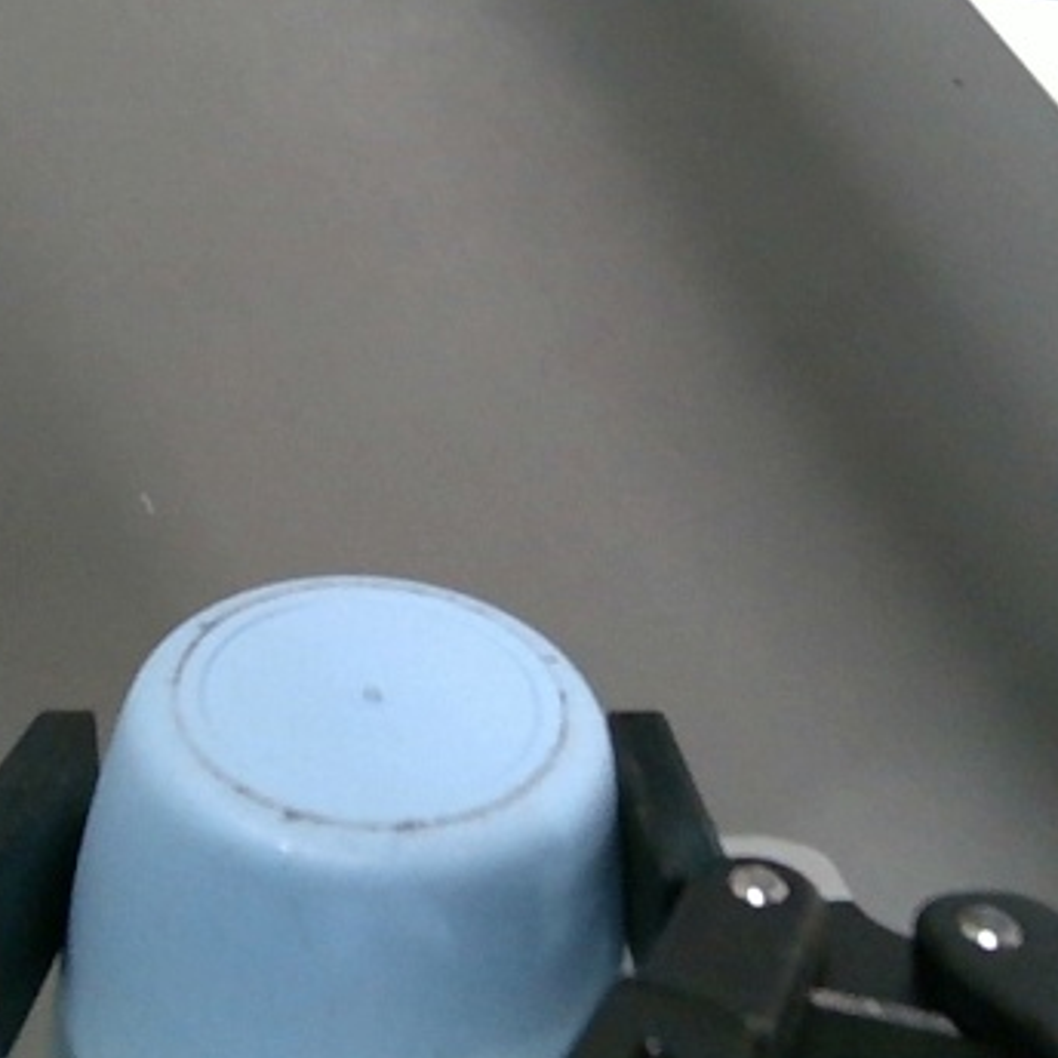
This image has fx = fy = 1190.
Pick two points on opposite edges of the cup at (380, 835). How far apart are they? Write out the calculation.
Physical span ~ 5.6 cm
Edge pixels: (87, 835), (616, 835)
Span in pixels = 616 - 87 = 529 px
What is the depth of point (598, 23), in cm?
63.4
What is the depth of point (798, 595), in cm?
55.2
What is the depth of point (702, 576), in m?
0.559
